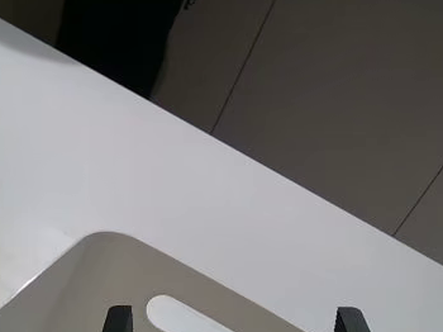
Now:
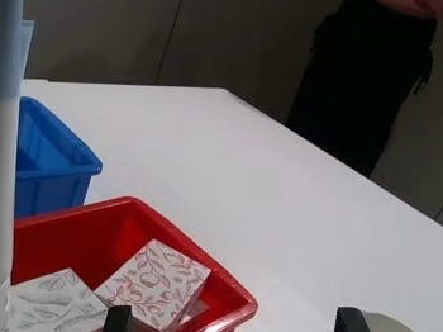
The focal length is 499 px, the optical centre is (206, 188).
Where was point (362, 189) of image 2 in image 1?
[124, 103]
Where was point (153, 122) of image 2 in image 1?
out of view
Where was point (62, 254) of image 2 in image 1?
out of view
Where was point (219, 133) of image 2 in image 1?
out of view
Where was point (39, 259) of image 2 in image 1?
out of view
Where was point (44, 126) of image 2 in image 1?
out of view
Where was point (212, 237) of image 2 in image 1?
out of view
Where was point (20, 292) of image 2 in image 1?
out of view
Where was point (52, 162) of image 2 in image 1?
out of view
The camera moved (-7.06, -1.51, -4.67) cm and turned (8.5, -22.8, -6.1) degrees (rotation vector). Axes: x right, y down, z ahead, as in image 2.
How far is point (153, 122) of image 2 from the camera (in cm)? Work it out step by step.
Match in image 1: out of view, so can't triangulate
Depth ≈ 87.2 cm
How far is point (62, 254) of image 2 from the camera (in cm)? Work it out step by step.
Match in image 1: out of view, so can't triangulate
Depth ≈ 47.1 cm
